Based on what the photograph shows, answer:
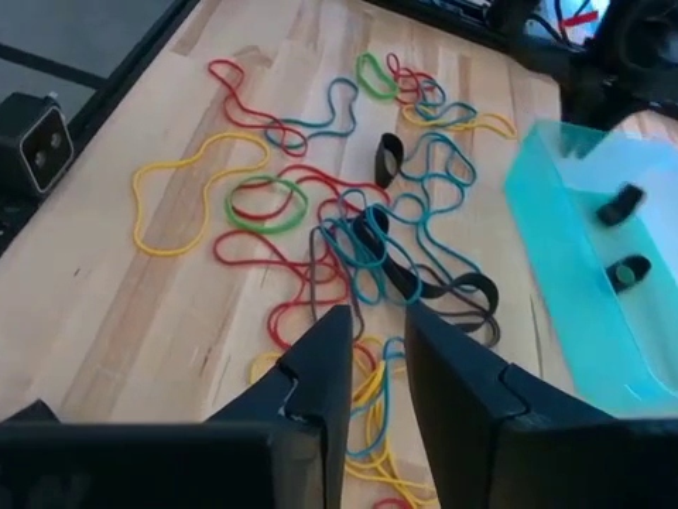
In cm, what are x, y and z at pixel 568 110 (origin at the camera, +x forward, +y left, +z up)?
(42.6, -21.6, 13.5)

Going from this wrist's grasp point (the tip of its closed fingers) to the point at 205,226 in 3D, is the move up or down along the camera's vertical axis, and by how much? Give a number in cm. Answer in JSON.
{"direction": "up", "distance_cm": 3.7}

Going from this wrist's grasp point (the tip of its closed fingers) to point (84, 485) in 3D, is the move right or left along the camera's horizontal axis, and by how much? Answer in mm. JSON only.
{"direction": "left", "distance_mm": 31}

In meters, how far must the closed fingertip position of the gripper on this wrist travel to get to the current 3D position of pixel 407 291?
0.221

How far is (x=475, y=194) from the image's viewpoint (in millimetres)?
427

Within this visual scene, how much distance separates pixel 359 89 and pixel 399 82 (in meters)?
0.055

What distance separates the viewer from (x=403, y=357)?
1.010 ft

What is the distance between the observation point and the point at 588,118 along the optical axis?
0.416 m

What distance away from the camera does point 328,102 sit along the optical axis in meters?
0.445

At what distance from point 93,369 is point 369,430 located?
0.159 metres

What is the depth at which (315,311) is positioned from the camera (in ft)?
1.019

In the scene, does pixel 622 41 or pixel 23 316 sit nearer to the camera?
pixel 23 316

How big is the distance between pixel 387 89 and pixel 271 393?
467 mm

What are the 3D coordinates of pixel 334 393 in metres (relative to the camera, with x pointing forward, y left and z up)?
(0.066, 0.001, -0.020)

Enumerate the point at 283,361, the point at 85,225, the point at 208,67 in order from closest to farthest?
the point at 283,361 → the point at 85,225 → the point at 208,67

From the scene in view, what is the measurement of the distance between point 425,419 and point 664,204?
1.593 ft

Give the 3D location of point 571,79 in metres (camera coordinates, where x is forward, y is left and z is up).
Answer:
(0.382, -0.196, 0.147)

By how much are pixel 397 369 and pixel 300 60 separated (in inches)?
13.09

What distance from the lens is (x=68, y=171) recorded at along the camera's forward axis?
319 mm

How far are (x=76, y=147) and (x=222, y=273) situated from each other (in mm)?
144

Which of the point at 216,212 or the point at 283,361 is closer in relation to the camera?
the point at 283,361

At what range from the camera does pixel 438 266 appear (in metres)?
0.363

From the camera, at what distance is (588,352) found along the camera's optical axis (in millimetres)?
326

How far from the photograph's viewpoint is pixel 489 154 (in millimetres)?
469

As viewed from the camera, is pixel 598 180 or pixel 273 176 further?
pixel 598 180

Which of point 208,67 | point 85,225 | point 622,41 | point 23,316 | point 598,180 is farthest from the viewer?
point 598,180

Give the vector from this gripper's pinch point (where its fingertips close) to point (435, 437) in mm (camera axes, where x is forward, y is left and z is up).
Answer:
(-23, -6, -16)
